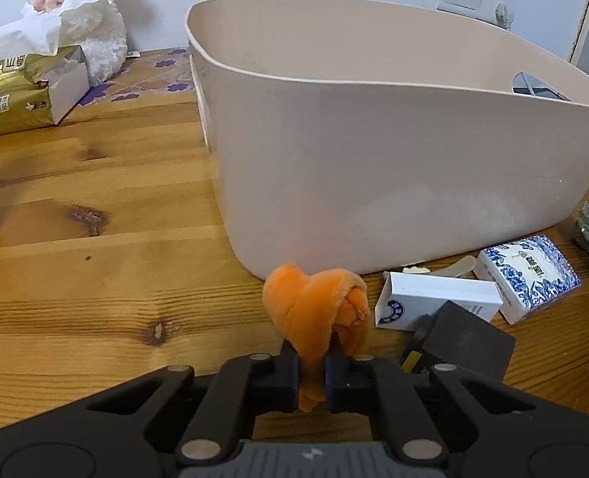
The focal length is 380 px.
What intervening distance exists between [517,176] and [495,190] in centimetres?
1.5

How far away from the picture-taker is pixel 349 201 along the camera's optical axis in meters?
0.15

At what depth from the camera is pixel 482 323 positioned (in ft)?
0.50

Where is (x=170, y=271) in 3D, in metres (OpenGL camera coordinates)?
(-0.069, -0.018, -0.203)

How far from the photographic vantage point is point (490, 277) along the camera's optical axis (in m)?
0.20

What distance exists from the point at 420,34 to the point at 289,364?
32.0 centimetres

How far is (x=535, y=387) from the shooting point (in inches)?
6.21

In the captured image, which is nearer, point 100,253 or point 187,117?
point 100,253

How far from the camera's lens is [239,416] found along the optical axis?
72 millimetres

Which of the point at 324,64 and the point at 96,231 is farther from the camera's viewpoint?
the point at 324,64

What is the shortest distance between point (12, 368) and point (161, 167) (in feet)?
0.59

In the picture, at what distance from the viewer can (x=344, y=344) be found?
5.06 inches

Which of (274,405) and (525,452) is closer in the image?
(525,452)

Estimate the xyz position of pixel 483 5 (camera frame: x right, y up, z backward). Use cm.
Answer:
(33.7, 43.1, -52.5)

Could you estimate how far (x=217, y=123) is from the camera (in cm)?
13.7

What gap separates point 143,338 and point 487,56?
0.38 m

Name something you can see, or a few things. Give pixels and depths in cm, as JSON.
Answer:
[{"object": "table", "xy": [59, 324], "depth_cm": 17.1}, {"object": "orange cloth", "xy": [314, 309], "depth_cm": 12.0}, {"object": "beige bin", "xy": [413, 173], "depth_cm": 14.5}, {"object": "black block", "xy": [463, 350], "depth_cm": 14.1}, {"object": "blue-and-white packet", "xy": [529, 274], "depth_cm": 18.7}, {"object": "white box", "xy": [433, 299], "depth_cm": 16.2}]

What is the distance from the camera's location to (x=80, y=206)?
0.782 ft
